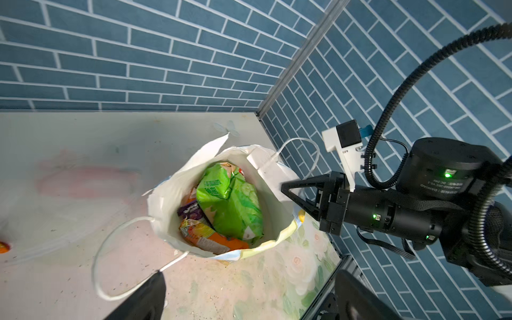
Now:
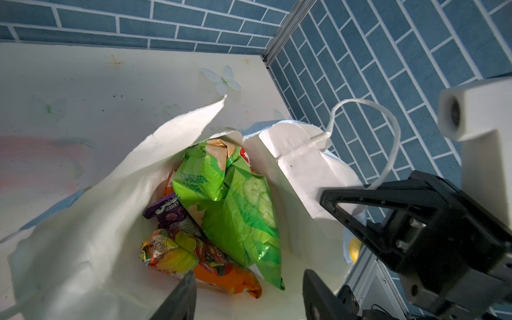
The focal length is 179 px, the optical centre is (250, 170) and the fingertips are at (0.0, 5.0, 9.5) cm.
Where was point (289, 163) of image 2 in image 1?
[263, 171]
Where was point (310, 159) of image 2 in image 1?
[272, 167]
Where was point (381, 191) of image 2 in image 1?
[307, 179]
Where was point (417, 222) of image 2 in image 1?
[320, 191]
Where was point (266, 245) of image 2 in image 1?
[254, 215]
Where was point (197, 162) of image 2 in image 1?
[215, 172]
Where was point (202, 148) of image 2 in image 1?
[217, 165]
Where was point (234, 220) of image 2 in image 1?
[235, 205]
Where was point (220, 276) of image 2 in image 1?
[228, 241]
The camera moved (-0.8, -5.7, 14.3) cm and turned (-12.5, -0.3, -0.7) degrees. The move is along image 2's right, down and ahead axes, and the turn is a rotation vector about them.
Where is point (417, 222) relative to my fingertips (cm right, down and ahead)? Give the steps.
Same point in image 1: (320, 191)
Lens distortion: small
Corrected for the turn = (320, 191) rotated by (12.5, 0.3, 0.7) degrees = (321, 153)
Disparity in x = 321 - 417 = -96 px
Pixels from centre = 321 - 250 = 71 px
Depth = (focal length × move right - pixels from centre × move ahead) / disparity = (179 × (-0.8) - 71 × 14.3) / (-96) = (-143.2 - 1015.3) / (-96) = -1158.5 / (-96) = 12.1 cm
Right of the camera ≈ 11.3 cm
Down from the camera ≈ 3.2 cm
From the fingertips = (right, down, depth) - fingertips = (11.3, 3.2, 12.1) - (0.0, 5.0, 9.5) = (11.3, -1.8, 2.6) cm
Between the fingers? no
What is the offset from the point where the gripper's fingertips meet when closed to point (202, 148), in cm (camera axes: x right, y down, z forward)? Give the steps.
Same point in image 1: (217, 165)
Lens distortion: small, but non-square pixels can throw off triangulation
Depth by eye ≈ 19.0 cm
Right of the camera = (x - centre x) × depth / focal length = (202 - 250) × 19.0 / 179 = -5.1 cm
Down from the camera = (y - centre y) × depth / focal length = (148 - 170) × 19.0 / 179 = -2.3 cm
From the fingertips = (right, down, depth) - fingertips = (-5.1, -2.3, 19.0) - (0.0, 5.0, 9.5) = (-5.1, -7.3, 9.5) cm
Between the fingers? no
